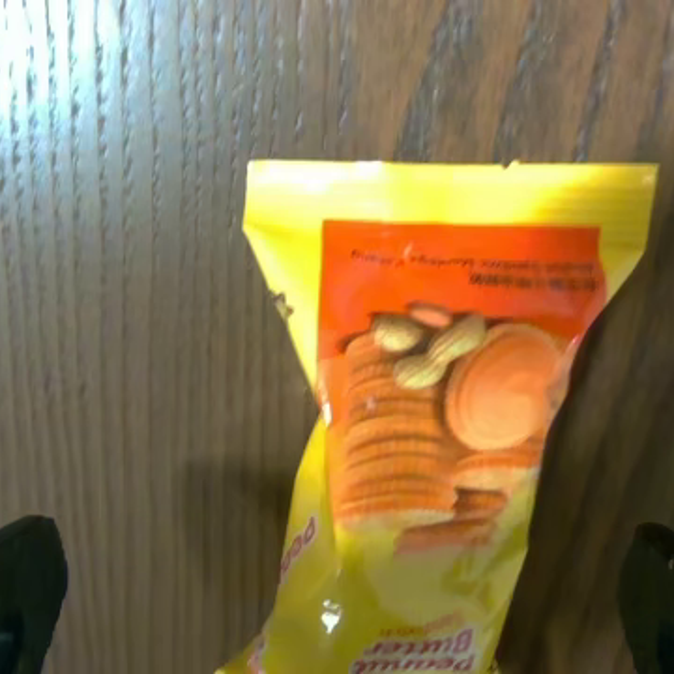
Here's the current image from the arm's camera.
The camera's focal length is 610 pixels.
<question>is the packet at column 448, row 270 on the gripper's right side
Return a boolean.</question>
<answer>True</answer>
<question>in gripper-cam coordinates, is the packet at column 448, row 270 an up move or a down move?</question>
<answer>Up.</answer>
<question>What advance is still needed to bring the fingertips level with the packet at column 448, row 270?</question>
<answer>1.9cm.</answer>
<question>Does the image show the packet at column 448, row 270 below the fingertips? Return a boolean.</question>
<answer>False.</answer>
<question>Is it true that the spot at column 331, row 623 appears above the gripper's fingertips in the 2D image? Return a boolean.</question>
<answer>False.</answer>
